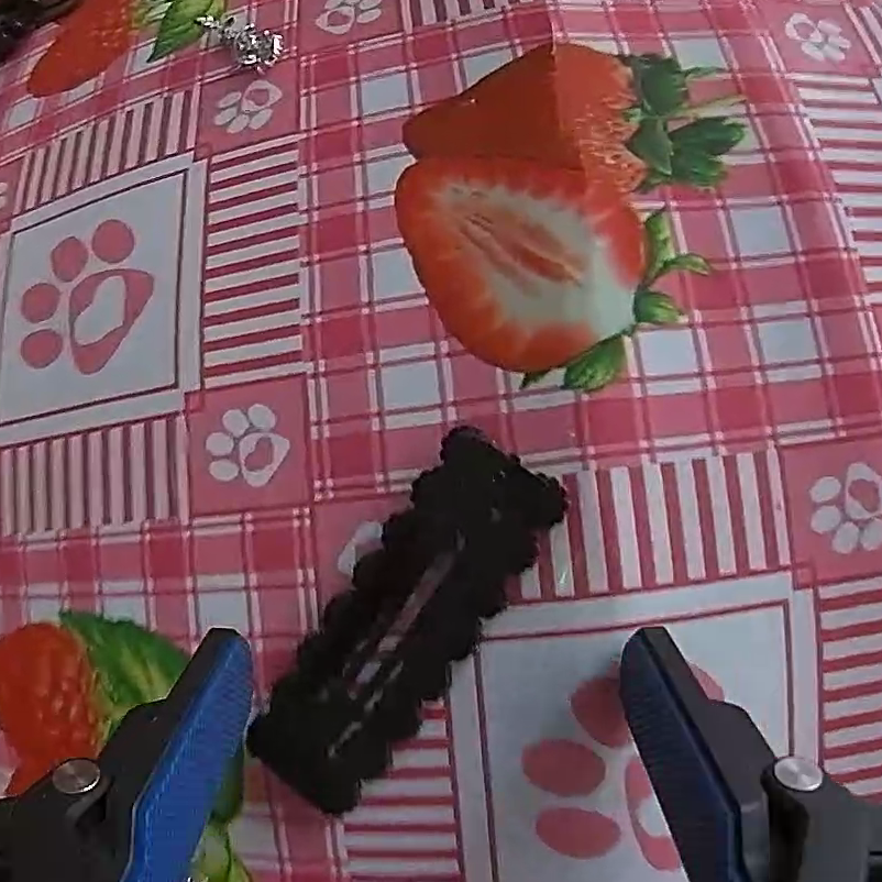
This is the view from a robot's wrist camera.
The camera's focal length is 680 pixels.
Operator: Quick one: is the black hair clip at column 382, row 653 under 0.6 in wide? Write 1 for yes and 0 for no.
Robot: 0
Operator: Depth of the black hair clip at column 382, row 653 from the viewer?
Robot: Depth: 129 mm.
